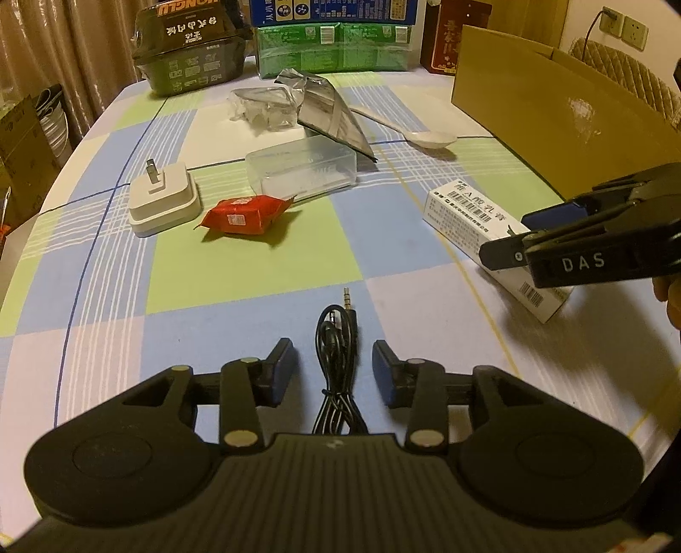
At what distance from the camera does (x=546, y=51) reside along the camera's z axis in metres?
0.337

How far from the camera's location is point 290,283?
206 mm

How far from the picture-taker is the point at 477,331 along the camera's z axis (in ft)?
0.610

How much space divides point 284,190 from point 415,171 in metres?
0.125

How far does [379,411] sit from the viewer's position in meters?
0.153

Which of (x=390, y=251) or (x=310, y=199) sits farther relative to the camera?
(x=310, y=199)

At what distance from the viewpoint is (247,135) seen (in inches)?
12.72

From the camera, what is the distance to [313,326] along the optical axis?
18.8cm

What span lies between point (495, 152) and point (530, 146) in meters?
0.045

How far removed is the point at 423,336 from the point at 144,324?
18.1 centimetres

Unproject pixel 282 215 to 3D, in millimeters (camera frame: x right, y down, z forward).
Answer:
(-42, -45, 244)

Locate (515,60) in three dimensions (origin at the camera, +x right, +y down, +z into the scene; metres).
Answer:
(0.198, -0.235, 0.254)

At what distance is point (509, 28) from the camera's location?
0.586 meters

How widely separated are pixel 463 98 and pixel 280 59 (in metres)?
0.283

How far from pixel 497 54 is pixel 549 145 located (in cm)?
12.8

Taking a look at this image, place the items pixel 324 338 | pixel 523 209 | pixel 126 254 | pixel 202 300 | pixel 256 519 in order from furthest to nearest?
pixel 523 209, pixel 126 254, pixel 202 300, pixel 324 338, pixel 256 519

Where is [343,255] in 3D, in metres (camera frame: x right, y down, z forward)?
(0.005, -0.011, 0.221)

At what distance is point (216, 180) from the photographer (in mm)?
273

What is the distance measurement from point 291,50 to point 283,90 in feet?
0.535

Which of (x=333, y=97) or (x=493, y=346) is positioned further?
(x=333, y=97)

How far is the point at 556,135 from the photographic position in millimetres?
247

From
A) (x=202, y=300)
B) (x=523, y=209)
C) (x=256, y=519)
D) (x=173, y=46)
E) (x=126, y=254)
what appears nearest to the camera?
(x=256, y=519)

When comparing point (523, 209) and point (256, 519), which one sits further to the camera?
point (523, 209)
